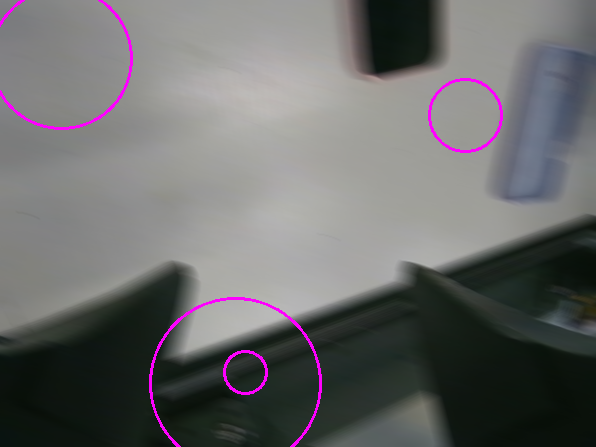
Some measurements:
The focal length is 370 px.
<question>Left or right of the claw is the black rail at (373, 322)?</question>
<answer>Right.</answer>
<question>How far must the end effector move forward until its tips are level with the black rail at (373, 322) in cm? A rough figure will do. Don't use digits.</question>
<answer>Eight centimetres.</answer>
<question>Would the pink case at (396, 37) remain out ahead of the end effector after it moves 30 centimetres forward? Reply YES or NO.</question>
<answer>NO.</answer>
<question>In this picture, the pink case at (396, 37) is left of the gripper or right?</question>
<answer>Right.</answer>
